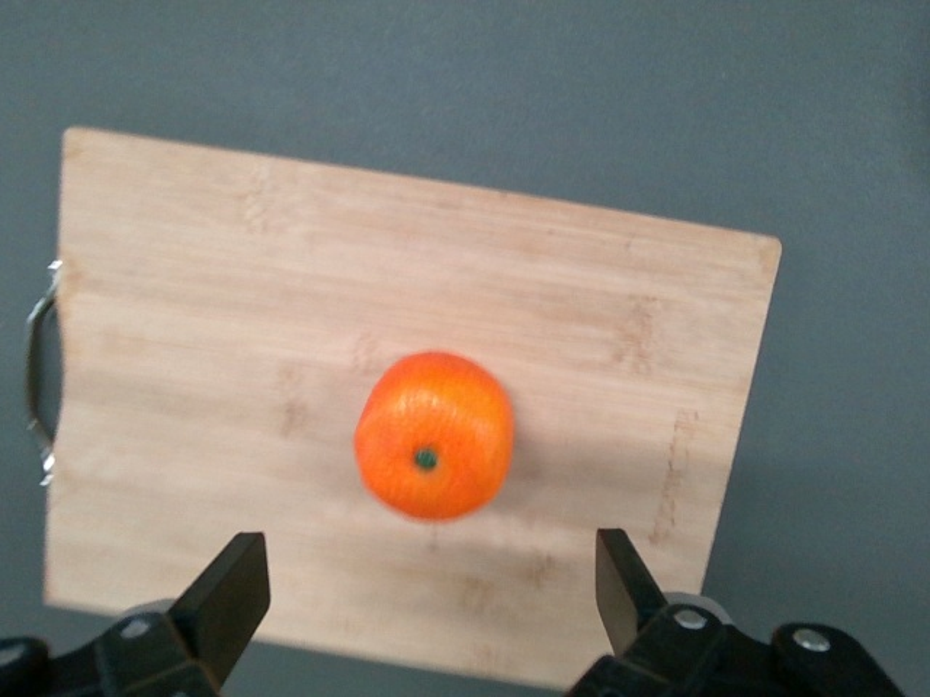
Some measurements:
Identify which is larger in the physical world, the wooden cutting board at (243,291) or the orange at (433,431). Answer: wooden cutting board
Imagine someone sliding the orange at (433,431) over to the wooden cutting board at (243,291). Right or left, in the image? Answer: left
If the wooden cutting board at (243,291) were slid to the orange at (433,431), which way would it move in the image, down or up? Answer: down
